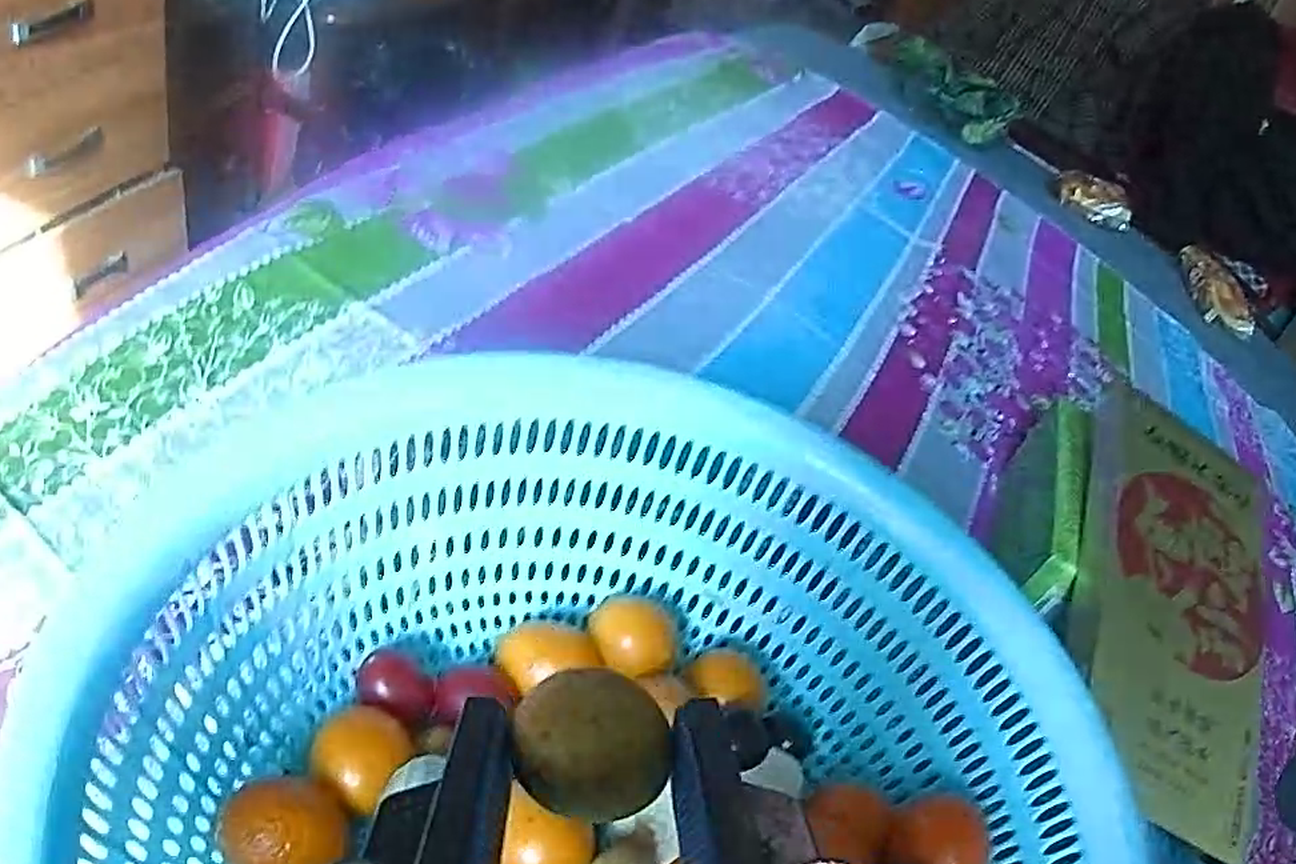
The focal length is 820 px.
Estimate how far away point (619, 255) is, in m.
0.529
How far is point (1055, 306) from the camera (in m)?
0.710
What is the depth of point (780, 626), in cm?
33.5
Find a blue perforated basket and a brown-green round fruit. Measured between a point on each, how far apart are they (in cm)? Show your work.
Blue perforated basket: pixel (380, 539), depth ≈ 28.0 cm
Brown-green round fruit: pixel (590, 746), depth ≈ 11.1 cm
Offset in the image plane ≈ 7.5 cm
Depth offset = 28.0 − 11.1 = 16.9 cm
Total distance = √(offset in the image plane² + depth offset²) = √(7.5² + 16.9²) = 18.5 cm
